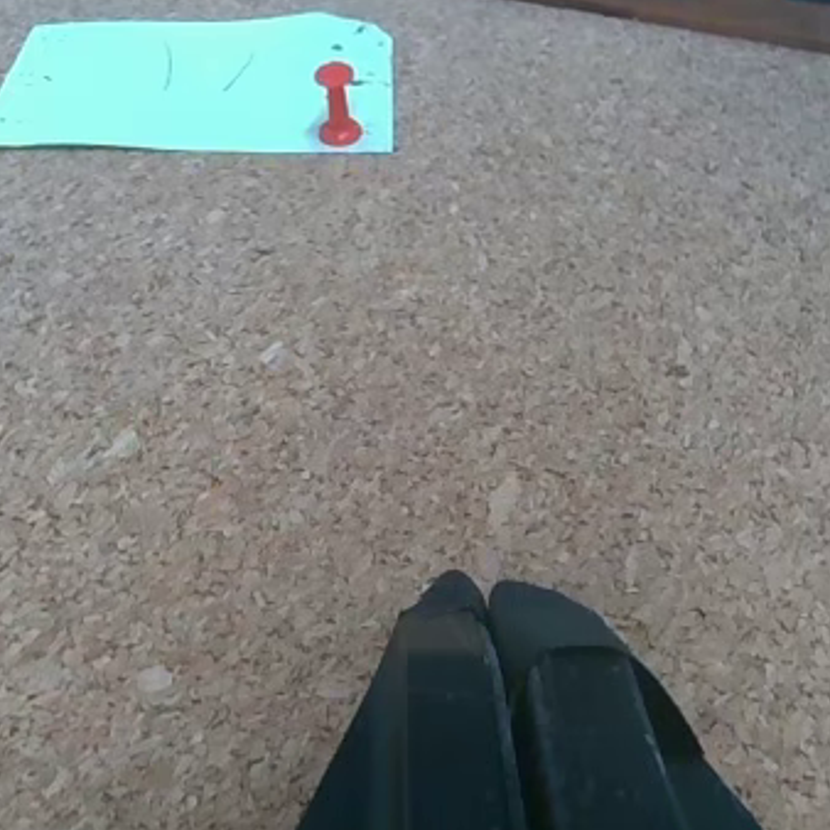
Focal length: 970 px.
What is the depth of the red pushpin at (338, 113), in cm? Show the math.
Real span ≈ 1.4 cm
Edges: (337, 62), (340, 147)
Span in the image = √((340 − 337)² + (147 − 62)²) = 85 px
Depth = focal length × real span / span in the image = 970 × 1.4 / 85 = 16.0 cm
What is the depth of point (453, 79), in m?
0.19
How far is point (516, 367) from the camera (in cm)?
13.5
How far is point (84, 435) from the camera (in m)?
0.12
